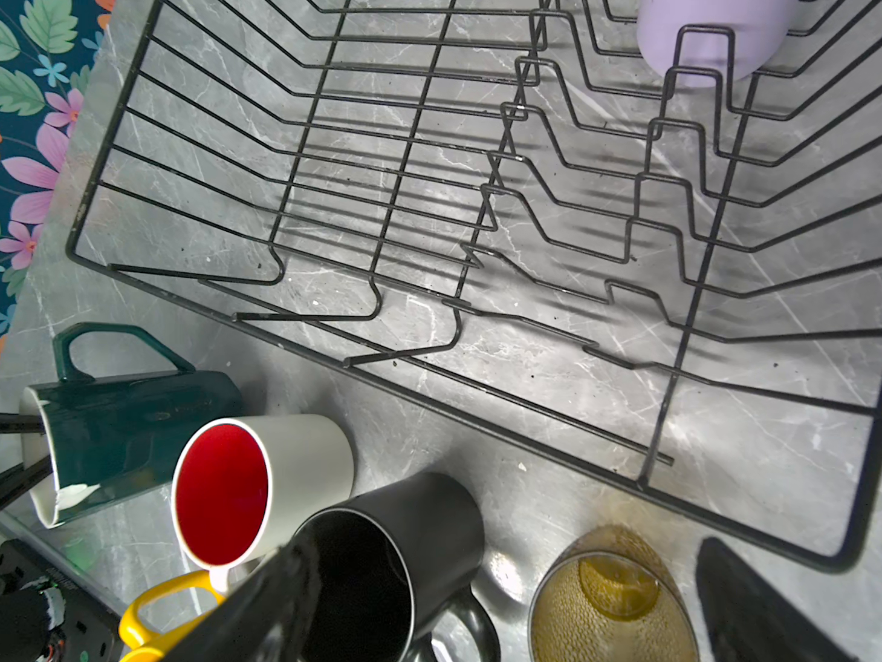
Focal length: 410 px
Prompt: Would lining up on the dark green mug at (133, 428) mean heading right? (yes/no)
Response: no

Prompt: Depth reading at the dark green mug at (133, 428) (cm)? Just the number.
Response: 27.1

